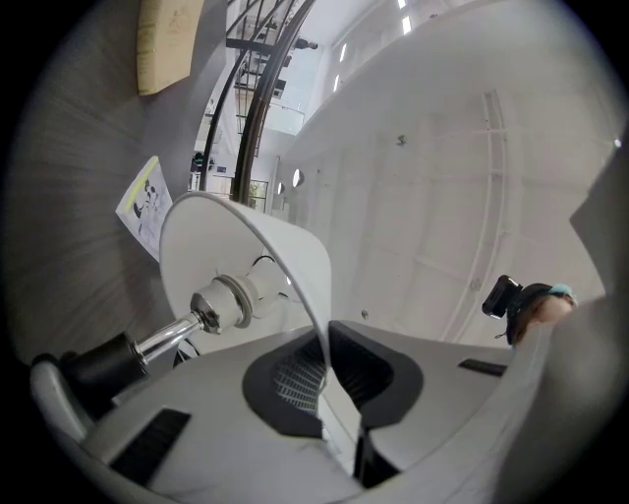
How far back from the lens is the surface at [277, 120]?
I'd estimate 4.35 meters.

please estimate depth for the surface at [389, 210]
2.52 meters from the camera.

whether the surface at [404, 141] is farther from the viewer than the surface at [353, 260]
no

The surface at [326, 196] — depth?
It's roughly 3.98 meters from the lens.

